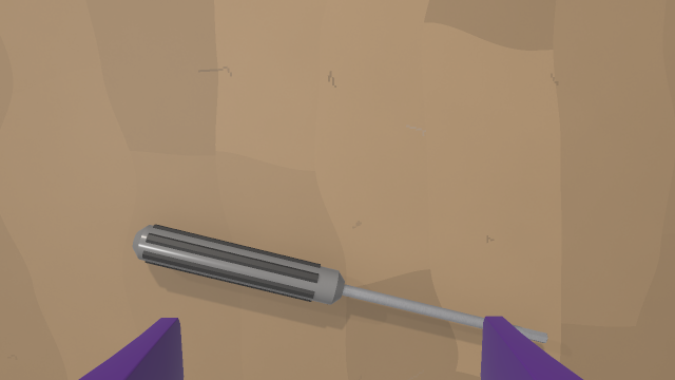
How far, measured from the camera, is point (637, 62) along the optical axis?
0.581ft

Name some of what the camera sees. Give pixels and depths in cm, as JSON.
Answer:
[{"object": "screwdriver", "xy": [274, 272], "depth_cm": 17.7}]

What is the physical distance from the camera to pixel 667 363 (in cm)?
20.0

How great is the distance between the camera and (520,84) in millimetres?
178

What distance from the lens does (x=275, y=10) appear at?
172mm

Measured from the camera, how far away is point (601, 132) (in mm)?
182

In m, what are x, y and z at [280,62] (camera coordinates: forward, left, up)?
(0.176, 0.020, 0.044)

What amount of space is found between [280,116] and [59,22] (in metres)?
0.081

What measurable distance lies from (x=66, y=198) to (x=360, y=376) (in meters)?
0.129

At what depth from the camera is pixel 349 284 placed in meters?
0.192

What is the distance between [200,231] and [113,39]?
0.241 feet

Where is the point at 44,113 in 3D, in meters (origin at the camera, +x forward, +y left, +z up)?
(0.178, 0.103, 0.027)

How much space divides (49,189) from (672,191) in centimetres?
22.9

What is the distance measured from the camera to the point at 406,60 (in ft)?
0.577

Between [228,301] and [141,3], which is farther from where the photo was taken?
[228,301]

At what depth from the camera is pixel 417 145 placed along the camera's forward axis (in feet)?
0.596
